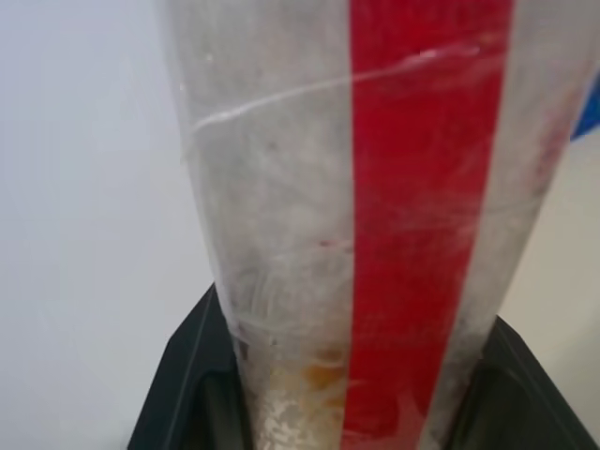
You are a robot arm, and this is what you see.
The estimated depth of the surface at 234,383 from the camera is 6.5 centimeters.
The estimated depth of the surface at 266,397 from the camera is 6.4 centimeters.
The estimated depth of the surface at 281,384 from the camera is 6.4 centimeters.
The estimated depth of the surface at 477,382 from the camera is 6.6 centimeters.
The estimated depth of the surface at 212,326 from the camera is 7.0 centimeters.
